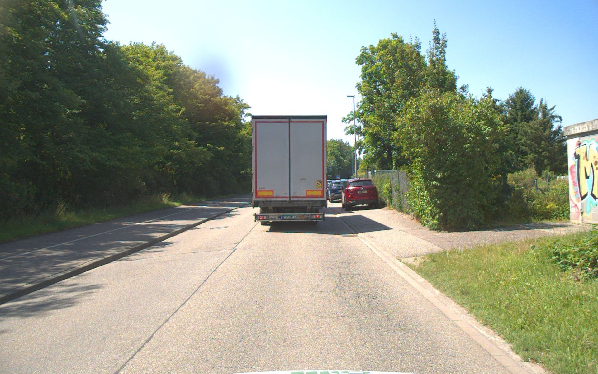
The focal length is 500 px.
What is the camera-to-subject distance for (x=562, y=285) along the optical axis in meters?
6.24

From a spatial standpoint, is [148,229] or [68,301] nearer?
[68,301]

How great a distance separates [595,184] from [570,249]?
6.99 metres

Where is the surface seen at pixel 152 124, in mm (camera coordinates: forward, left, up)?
(33203, 9997, 3767)

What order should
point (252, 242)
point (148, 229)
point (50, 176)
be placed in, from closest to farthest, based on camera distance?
point (252, 242)
point (148, 229)
point (50, 176)

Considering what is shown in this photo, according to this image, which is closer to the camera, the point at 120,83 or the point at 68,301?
the point at 68,301

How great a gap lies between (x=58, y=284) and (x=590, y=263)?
883 cm

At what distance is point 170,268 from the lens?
9938 millimetres

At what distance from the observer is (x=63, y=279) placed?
386 inches

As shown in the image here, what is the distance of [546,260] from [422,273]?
6.54 feet

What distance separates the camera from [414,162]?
1711cm

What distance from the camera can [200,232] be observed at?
61.2 feet

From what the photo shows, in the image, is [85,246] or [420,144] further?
[420,144]

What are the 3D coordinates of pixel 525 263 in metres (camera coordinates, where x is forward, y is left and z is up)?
(7.77, -3.42, -1.17)

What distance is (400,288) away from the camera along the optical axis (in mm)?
7583

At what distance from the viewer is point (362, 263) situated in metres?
10.1

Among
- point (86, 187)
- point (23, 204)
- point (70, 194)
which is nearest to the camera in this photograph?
point (23, 204)

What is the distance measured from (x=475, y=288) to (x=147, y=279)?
215 inches

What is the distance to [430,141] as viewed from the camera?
15.1 metres

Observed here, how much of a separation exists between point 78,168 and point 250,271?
2187cm

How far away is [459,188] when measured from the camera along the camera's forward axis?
584 inches

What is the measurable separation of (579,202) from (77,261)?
1316cm

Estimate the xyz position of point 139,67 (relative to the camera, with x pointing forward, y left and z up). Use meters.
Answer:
(27.29, 8.94, 6.04)
